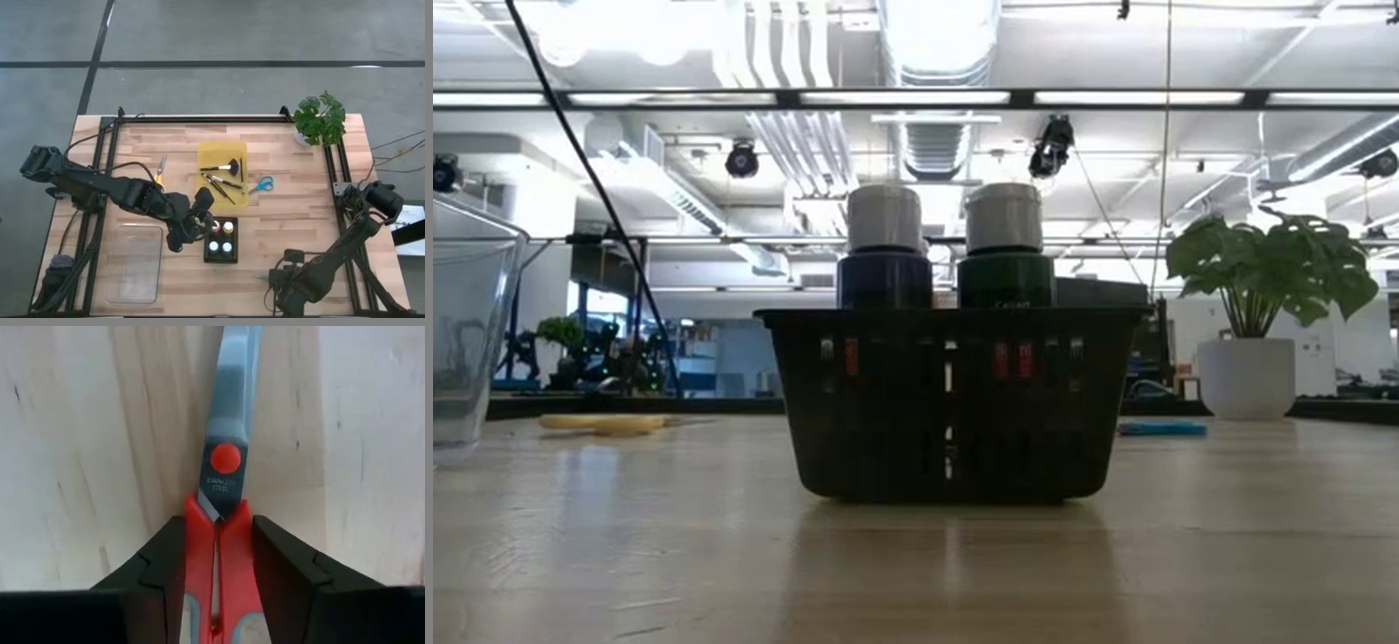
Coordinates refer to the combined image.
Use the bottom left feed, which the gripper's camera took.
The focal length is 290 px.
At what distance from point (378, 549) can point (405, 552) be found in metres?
0.011

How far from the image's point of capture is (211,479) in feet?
0.313

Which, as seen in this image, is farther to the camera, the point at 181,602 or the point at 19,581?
the point at 19,581

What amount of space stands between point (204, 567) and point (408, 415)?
9.0 centimetres

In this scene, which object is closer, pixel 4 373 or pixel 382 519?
pixel 4 373

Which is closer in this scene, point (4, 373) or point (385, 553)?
point (4, 373)

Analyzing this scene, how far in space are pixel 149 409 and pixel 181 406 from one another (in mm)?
11

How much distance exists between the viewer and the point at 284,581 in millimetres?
74

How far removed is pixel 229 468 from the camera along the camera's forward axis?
9.4cm

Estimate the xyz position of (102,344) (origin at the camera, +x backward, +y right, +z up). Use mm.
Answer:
(-92, -36, 46)

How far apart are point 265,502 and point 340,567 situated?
44mm

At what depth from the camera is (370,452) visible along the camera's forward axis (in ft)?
0.352

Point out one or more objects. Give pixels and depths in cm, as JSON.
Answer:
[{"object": "blades", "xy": [231, 379], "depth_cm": 9.0}]

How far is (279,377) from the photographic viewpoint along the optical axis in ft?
0.323

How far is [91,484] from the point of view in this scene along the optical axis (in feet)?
0.343

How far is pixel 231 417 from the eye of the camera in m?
0.092

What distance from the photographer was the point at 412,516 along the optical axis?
0.378ft

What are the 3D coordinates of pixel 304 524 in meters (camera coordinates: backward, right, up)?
(-0.113, 0.035, -0.015)
